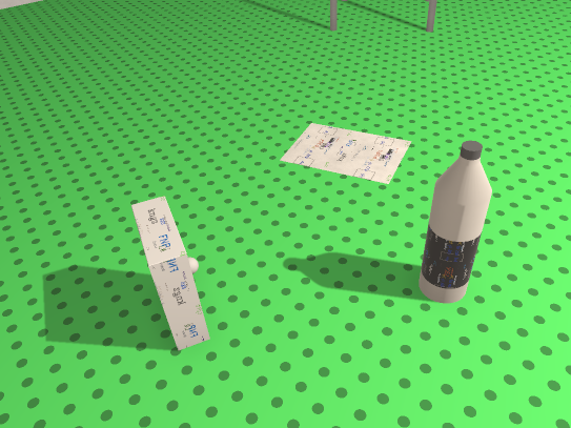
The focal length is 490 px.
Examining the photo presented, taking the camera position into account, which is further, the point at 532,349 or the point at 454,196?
the point at 532,349

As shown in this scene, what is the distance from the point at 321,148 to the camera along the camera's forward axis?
1.34 metres

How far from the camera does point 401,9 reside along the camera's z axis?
216.0 cm

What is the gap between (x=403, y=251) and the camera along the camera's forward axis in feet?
3.32

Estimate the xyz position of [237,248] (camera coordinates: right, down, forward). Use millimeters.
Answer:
(-104, 74, 1052)

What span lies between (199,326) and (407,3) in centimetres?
191.4

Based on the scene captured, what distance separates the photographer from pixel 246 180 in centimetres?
124.5

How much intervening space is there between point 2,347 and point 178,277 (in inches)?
15.62

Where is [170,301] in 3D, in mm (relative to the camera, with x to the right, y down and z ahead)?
(-183, 139, 783)

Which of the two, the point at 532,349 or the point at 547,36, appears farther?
the point at 547,36

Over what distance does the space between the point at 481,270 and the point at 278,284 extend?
1.311ft

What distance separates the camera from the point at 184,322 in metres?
0.82

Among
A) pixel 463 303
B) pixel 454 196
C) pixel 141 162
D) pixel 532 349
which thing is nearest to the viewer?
pixel 454 196

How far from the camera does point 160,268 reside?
28.97 inches

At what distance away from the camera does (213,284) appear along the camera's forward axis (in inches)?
38.43

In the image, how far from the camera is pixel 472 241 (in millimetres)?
807

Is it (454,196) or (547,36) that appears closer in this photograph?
(454,196)

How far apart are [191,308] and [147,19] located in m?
1.85

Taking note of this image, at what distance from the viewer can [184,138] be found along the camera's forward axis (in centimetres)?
142.6

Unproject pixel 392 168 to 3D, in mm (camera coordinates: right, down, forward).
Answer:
(271, -114, 1242)

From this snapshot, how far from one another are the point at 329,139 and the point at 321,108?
7.13 inches

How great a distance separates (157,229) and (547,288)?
28.19 inches

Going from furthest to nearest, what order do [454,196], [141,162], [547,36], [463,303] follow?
[547,36]
[141,162]
[463,303]
[454,196]
